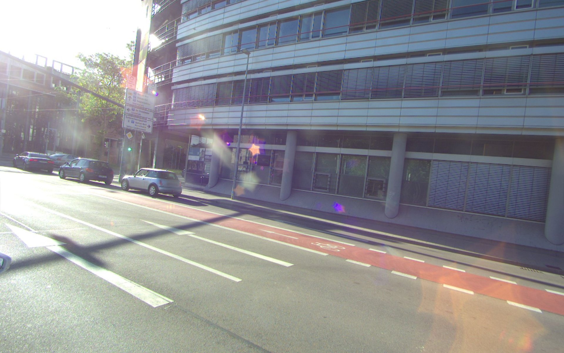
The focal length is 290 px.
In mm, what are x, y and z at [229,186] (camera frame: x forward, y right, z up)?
(19454, -3603, -172)

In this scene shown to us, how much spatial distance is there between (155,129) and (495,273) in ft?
88.6

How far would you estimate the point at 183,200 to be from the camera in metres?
15.2

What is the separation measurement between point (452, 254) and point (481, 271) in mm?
2170

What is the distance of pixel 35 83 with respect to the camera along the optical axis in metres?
58.9

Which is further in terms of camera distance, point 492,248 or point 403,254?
point 492,248

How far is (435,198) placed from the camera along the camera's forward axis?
1353 centimetres

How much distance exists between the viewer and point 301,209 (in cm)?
1606

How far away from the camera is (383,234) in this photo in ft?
37.6

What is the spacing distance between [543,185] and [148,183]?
1798cm

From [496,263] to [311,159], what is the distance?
1022 centimetres

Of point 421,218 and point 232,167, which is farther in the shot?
point 232,167

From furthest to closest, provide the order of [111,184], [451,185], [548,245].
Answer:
1. [111,184]
2. [451,185]
3. [548,245]

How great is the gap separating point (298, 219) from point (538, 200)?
9.82 metres

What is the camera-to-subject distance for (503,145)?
41.2 ft

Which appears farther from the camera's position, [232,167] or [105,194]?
[232,167]

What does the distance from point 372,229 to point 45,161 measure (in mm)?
24529

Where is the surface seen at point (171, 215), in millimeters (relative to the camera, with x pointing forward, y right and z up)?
(9810, -3785, -1021)

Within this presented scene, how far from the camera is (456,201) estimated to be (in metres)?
13.1

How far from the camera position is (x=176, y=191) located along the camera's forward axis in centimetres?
1554

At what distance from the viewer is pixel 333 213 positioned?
49.4 ft

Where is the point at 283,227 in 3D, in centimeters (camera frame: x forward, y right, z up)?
(1049, -1, -151)

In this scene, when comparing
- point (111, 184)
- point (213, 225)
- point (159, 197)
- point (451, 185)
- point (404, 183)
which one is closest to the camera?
point (213, 225)
